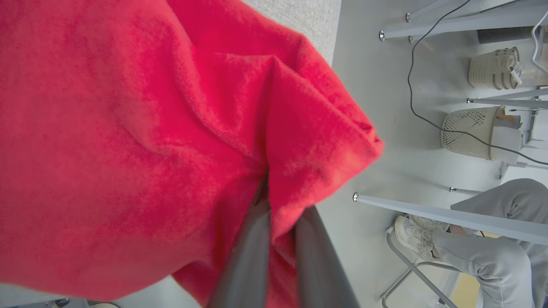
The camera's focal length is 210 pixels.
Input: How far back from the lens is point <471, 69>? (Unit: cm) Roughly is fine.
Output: 149 centimetres
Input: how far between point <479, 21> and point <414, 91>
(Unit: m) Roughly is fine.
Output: 0.50 metres
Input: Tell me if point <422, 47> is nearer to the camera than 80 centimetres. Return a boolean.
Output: false
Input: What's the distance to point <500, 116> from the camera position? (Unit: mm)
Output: 1056 millimetres
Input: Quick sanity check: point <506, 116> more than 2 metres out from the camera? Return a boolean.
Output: false
